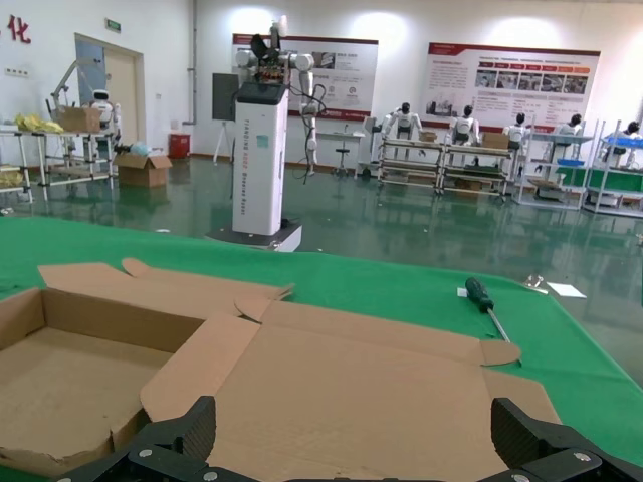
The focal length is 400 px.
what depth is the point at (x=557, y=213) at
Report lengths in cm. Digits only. 519.3
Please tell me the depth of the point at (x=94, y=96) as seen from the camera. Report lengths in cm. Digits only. 498.2
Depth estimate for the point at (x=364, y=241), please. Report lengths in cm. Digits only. 359.2
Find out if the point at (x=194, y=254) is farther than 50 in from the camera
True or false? False.
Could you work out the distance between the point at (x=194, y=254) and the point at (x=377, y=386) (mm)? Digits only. 521
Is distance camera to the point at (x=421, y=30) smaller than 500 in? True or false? True.
